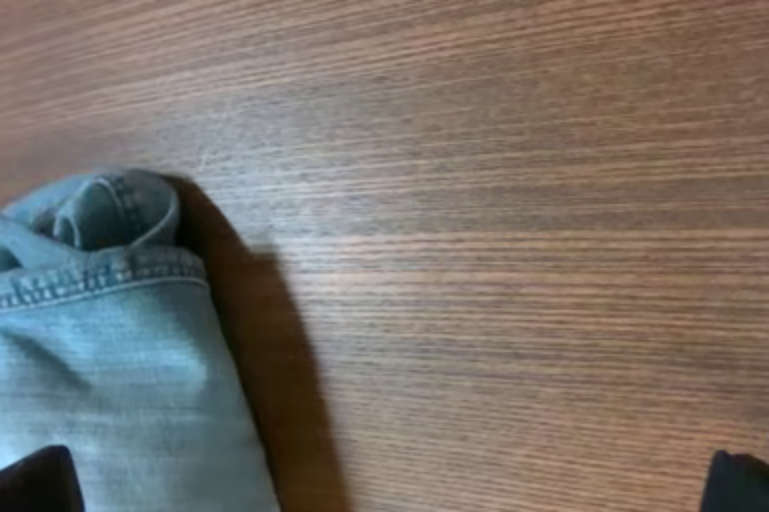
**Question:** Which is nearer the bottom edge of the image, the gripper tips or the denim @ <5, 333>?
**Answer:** The gripper tips

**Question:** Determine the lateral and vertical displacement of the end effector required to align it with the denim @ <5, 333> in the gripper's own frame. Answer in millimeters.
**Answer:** Left by 137 mm / down by 48 mm

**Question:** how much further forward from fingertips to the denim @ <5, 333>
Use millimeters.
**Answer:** 114 mm

